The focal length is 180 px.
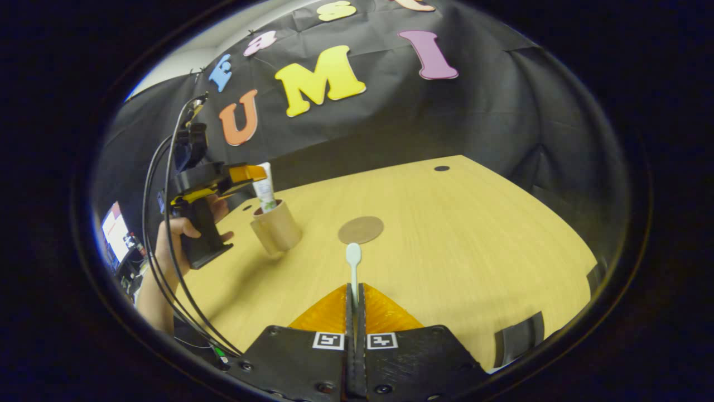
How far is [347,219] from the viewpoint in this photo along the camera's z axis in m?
0.388

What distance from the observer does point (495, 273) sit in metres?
0.151

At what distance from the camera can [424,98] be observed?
0.489 m

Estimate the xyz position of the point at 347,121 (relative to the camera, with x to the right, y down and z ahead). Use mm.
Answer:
(-40, -367, 611)

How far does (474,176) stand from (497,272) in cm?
34.0

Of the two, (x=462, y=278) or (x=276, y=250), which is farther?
(x=276, y=250)

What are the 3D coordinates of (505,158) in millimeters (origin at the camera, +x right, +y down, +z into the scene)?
(576, -212, 492)

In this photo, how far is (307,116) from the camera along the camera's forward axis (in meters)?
0.633

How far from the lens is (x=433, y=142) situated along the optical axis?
0.584 meters

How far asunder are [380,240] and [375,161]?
47.9cm

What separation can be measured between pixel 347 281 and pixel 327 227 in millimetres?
176

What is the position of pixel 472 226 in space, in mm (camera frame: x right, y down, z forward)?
(184, 37, 243)

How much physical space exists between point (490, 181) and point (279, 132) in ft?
2.724

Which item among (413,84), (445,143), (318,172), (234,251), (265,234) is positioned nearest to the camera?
(265,234)

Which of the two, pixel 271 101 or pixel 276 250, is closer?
pixel 276 250

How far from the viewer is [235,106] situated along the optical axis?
25.31 inches

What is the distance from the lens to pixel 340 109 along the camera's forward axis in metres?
0.589

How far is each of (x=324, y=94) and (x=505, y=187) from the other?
0.711 m

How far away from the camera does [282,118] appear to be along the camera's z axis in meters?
0.658

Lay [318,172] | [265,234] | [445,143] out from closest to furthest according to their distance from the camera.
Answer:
1. [265,234]
2. [445,143]
3. [318,172]

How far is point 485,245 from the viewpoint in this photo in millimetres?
197

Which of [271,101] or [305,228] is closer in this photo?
[305,228]

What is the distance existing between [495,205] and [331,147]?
2.034 ft
